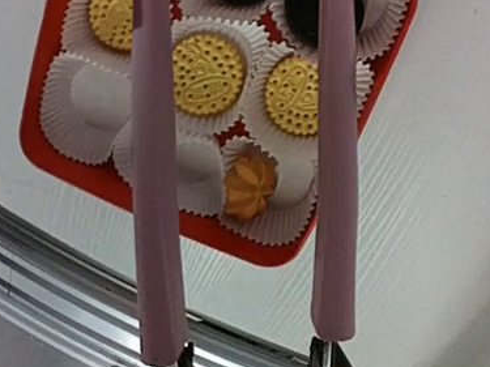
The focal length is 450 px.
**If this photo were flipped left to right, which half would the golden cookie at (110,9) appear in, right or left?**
Right

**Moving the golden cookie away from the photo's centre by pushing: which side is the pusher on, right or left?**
Right

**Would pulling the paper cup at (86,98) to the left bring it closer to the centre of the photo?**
No

